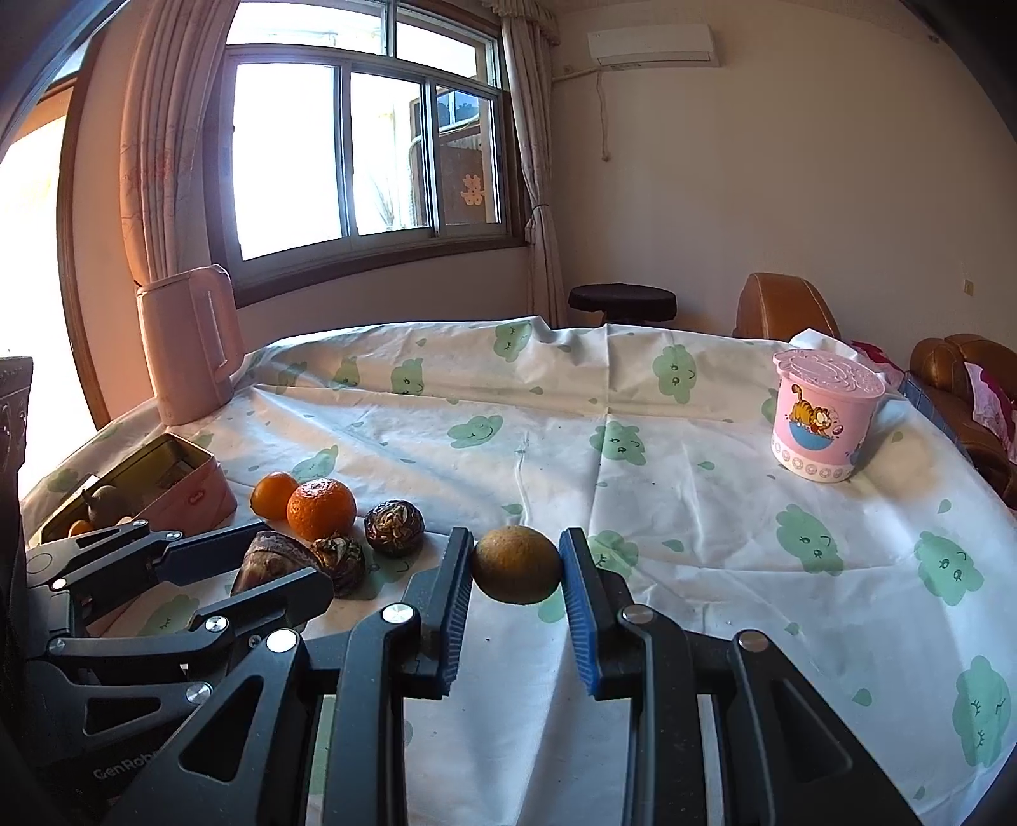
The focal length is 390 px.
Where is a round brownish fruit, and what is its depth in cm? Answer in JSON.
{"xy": [517, 563], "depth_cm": 10.4}
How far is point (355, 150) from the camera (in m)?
1.216
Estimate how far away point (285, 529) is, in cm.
23.7
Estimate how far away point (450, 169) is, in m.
1.726
